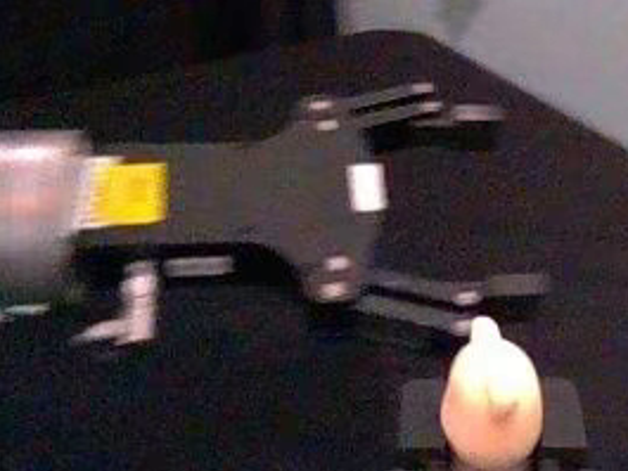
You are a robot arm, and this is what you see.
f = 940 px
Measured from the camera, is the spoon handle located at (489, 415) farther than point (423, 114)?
No
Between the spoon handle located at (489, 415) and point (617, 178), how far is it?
45.9 cm
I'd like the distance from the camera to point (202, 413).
42.2 cm
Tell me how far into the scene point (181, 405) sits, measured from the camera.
42.7 cm
